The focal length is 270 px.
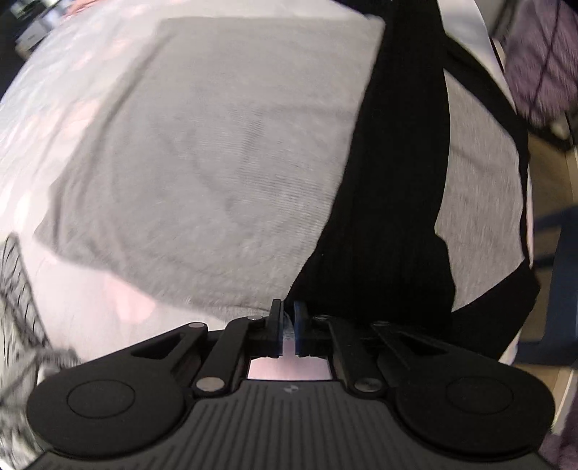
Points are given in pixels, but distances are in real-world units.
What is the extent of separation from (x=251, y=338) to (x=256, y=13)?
0.39m

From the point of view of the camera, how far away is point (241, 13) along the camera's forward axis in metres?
0.28

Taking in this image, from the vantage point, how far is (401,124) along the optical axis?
0.19 metres

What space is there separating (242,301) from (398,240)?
4.45 inches

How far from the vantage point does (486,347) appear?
0.492 ft

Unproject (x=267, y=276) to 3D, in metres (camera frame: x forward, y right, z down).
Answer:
(0.184, -0.015, 0.024)

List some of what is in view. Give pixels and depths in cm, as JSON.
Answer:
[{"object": "grey shirt", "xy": [217, 159], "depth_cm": 21.4}]

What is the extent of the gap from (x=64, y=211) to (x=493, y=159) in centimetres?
45.3

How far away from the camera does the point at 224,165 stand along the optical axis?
0.693ft

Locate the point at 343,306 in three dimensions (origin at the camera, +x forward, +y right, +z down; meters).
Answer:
(0.164, 0.034, 0.041)

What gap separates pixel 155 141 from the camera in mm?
230

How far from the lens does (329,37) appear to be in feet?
0.79

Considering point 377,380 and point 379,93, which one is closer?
point 377,380

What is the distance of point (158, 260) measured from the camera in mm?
195

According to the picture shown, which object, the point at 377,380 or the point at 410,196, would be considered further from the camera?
the point at 410,196

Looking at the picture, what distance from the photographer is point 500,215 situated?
17.6 cm

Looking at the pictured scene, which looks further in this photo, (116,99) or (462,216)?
(116,99)

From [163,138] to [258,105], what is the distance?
0.10 meters
